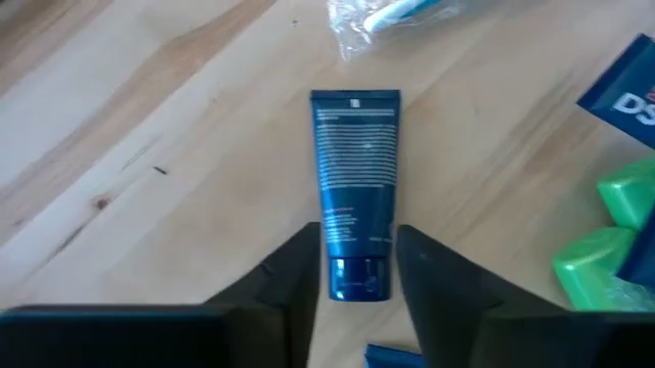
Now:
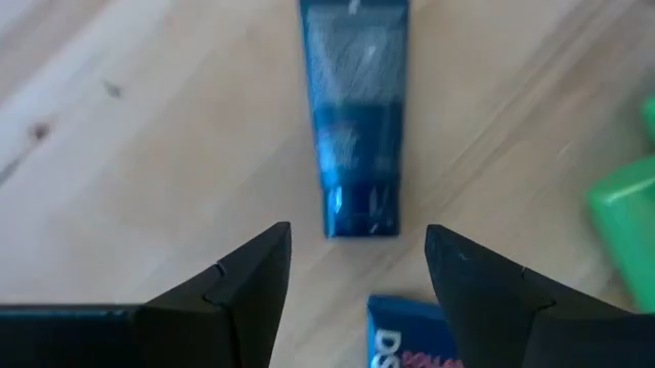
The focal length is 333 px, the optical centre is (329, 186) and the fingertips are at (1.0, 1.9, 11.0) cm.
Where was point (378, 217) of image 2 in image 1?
[371, 284]
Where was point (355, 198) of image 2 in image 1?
[353, 269]
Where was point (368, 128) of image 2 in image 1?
[364, 209]
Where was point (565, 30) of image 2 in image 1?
[531, 120]
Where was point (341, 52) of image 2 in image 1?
[344, 142]
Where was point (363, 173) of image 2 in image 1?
[360, 247]
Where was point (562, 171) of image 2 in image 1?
[530, 239]
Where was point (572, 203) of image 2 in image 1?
[538, 269]
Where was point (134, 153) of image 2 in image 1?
[175, 222]
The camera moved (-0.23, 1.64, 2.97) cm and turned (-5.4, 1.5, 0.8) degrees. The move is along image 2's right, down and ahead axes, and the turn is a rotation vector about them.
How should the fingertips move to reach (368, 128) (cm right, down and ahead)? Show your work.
Match in image 1: (364, 209)
Lens distortion: small
Corrected for the turn = (364, 209) rotated by (5.4, -1.5, -0.8) degrees = (355, 177)
Parallax in y = 177 − 128 = 49 px
Pixels from centre = 177 − 186 = -9 px
Depth = (focal length × move down − pixels from centre × move ahead) ÷ parallax = (333 × 1.64 − (-9) × 2.97) ÷ 49 = (546.12 − (-26.73)) ÷ 49 = 572.85 ÷ 49 = 11.7 cm
Right of the camera = (x − centre x) × depth ÷ focal length = (368 − 329) × 11.7 ÷ 333 = 1.4 cm
Down from the camera = (y − centre y) × depth ÷ focal length = (128 − 186) × 11.7 ÷ 333 = -2.0 cm
Offset = (right, down, depth) − fingertips = (1.4, -2.0, 11.7) − (1.0, 1.9, 11.0) = (0.4, -3.9, 0.7) cm
Between the fingers? no
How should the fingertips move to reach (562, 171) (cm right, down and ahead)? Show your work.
Match in image 1: (530, 239)
Lens distortion: small
Corrected for the turn = (530, 239) rotated by (5.4, -1.5, -0.8) degrees = (517, 204)
Parallax in x = 517 − 562 = -45 px
Pixels from centre = 517 − 329 = 188 px
Depth = (focal length × move right − pixels from centre × move ahead) ÷ parallax = (333 × (-0.23) − 188 × 2.97) ÷ (-45) = (-76.59 − 558.36) ÷ (-45) = -634.95 ÷ (-45) = 14.1 cm
Right of the camera = (x − centre x) × depth ÷ focal length = (562 − 329) × 14.1 ÷ 333 = 9.9 cm
Down from the camera = (y − centre y) × depth ÷ focal length = (171 − 186) × 14.1 ÷ 333 = -0.6 cm
Offset = (right, down, depth) − fingertips = (9.9, -0.6, 14.1) − (1.0, 1.9, 11.0) = (8.9, -2.5, 3.1) cm
Between the fingers? no
